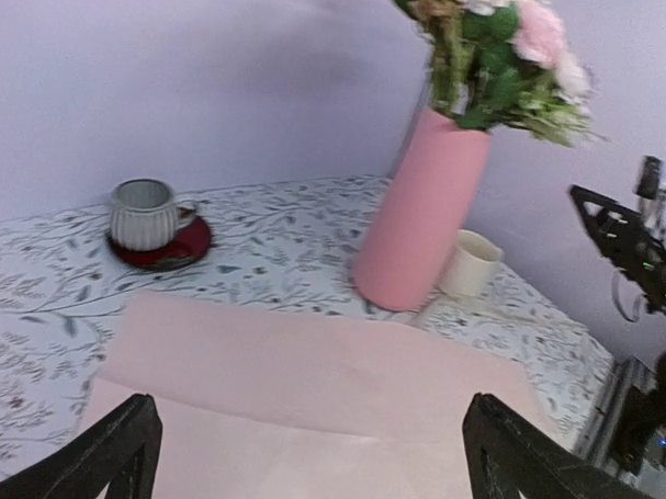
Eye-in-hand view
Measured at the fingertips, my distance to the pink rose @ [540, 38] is 37 cm.
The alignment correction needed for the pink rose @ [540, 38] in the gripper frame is 22 cm to the right and 13 cm up.
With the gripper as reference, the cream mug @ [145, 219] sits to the left.
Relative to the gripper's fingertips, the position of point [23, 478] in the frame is lower.
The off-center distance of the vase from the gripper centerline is 12 cm to the right.
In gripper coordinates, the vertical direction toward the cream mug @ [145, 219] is down.
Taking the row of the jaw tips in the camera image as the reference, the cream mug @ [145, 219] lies above it.
